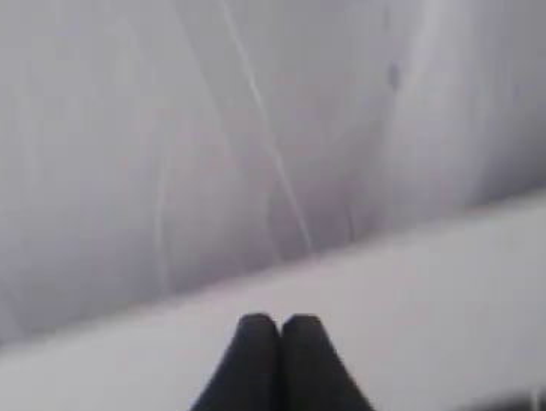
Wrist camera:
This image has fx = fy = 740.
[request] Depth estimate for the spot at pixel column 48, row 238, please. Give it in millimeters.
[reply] 711 mm
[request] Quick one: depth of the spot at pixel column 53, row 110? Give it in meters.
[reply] 0.659 m
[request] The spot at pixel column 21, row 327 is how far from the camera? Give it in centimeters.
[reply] 74.9 cm
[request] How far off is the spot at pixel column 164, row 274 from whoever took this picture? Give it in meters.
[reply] 0.741 m
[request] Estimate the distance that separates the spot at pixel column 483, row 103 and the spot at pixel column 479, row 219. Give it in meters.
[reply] 0.116 m
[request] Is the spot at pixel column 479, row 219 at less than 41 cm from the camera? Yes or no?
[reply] no
